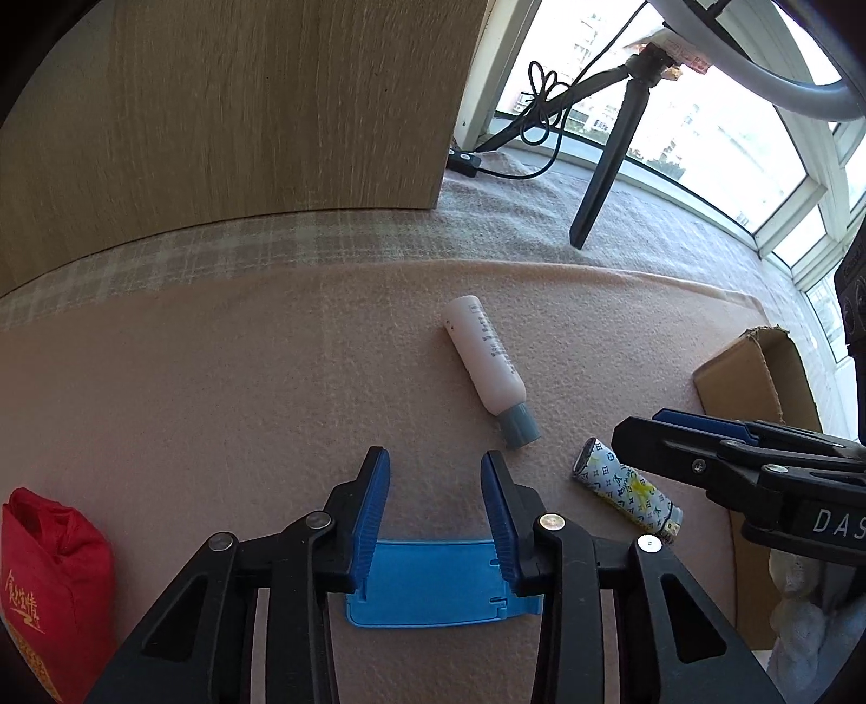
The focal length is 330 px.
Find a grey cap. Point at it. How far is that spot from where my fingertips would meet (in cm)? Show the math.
Where the fingertips would meet: pixel (434, 456), depth ≈ 13.1 cm
Grey cap: pixel (518, 426), depth ≈ 13.4 cm
Ahead = object depth − fingertip depth = 13.4 − 13.1 = 0.3 cm
Right of the fingertips ≈ 3.5 cm
Down from the fingertips ≈ -1.1 cm
Distance = √(ahead² + right² + down²) = √(0.3² + 3.5² + (-1.1)²) = 3.7 cm
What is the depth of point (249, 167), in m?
0.144
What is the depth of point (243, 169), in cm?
14.4
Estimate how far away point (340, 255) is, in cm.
17.3
